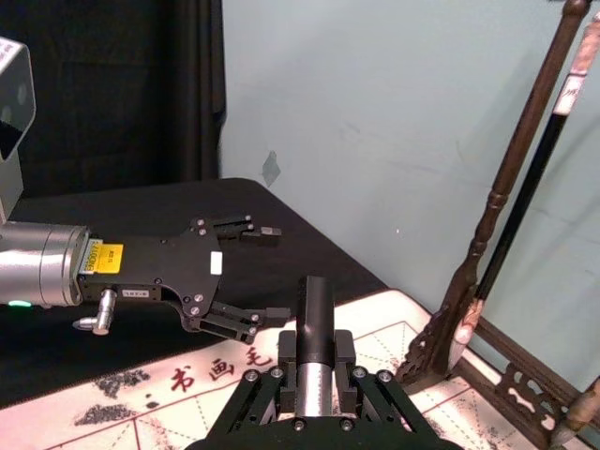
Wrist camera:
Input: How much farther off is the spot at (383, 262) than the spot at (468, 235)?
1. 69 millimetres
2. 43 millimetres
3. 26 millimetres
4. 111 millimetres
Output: 4
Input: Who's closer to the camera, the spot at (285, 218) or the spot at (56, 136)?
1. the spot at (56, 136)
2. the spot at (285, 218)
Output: 2
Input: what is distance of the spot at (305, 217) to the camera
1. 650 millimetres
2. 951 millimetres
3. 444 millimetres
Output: 1
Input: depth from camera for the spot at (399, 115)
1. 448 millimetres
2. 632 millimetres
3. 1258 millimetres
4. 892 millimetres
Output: 1
